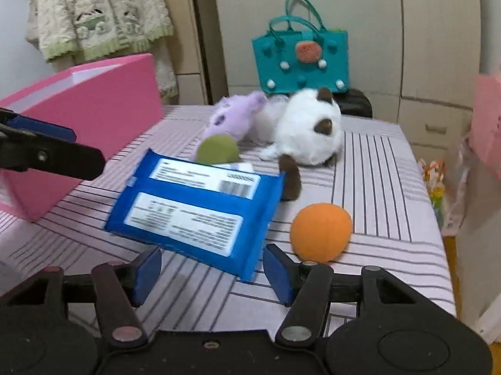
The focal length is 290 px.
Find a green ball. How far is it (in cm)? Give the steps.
Location: (218, 148)
Endpoints: (196, 151), (238, 147)
Span in pixels = √((238 - 196)² + (151 - 147)²) = 42 px
Real span ≈ 4.2 cm
Depth = focal length · real span / span in pixels = 290 · 4.2 / 42 = 29.0 cm
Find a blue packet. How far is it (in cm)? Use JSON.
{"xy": [208, 214], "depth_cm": 20.1}
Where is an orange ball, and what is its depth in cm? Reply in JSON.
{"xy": [321, 230], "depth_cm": 16.9}
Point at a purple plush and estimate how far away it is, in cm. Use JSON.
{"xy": [233, 115], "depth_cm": 30.4}
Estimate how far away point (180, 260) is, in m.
0.202
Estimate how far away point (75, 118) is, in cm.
29.5
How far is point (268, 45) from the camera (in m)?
0.815
